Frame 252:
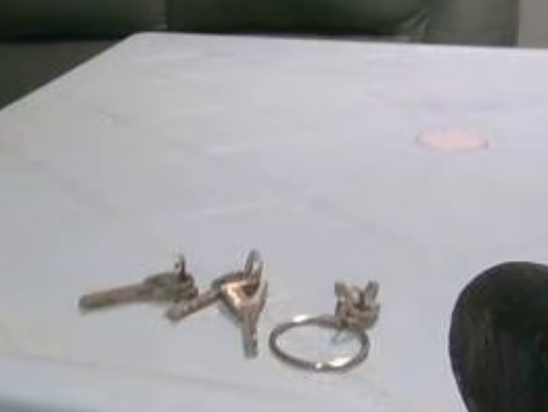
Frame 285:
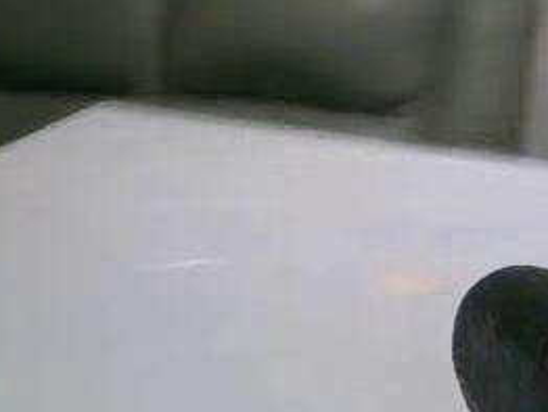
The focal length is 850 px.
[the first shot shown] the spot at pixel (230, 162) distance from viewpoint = 60.4 cm.
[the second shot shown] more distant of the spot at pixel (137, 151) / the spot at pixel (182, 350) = The spot at pixel (137, 151).
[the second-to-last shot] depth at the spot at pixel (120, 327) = 37.3 cm.
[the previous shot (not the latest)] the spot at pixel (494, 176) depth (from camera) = 58.3 cm.
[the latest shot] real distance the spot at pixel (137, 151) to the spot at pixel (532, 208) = 38.0 cm.
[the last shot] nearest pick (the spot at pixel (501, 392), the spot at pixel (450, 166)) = The spot at pixel (501, 392).
